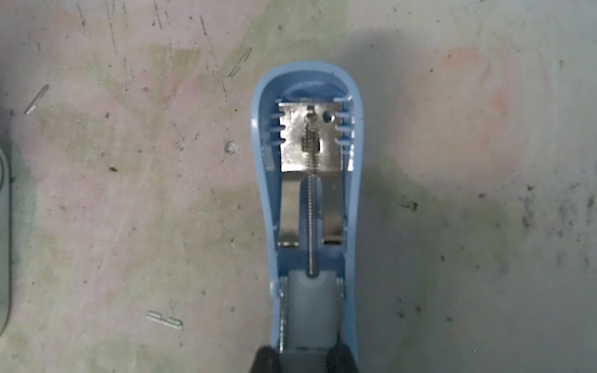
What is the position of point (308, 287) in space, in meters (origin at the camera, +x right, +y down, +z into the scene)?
(0.003, 0.025, 0.113)

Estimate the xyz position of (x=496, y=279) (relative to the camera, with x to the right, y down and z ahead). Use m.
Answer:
(0.058, 0.025, 0.124)

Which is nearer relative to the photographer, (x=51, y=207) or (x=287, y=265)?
(x=287, y=265)

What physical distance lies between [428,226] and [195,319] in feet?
0.25

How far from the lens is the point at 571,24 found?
12.9 centimetres

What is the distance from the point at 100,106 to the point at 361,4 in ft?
0.33

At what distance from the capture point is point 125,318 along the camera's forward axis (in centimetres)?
13.5

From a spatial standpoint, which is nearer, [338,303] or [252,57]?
[338,303]

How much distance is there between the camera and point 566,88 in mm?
127

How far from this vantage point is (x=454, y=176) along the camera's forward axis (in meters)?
0.13

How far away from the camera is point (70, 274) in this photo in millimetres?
139

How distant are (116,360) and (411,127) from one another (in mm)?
116

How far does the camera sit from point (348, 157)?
0.343 feet

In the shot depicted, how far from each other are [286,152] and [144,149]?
2.35 inches

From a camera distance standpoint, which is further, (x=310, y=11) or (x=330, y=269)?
(x=310, y=11)

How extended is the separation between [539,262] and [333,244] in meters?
0.06

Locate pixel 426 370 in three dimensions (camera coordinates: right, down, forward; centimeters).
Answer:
(3.6, 4.8, 12.3)

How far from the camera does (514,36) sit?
131mm

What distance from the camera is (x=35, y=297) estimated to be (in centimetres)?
14.0

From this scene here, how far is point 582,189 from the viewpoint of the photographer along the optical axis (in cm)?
12.4

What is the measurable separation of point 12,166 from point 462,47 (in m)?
0.16
